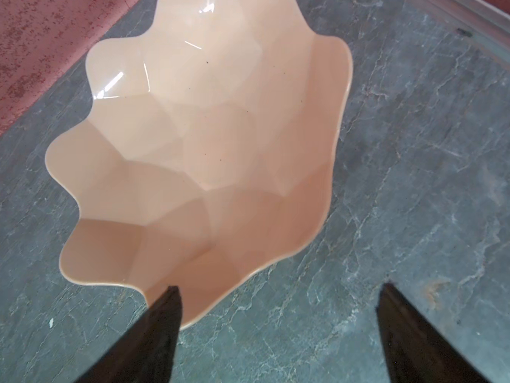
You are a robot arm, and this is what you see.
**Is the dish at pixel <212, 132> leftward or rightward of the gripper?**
Left.

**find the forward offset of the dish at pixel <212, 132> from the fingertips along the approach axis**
~0.177 meters.

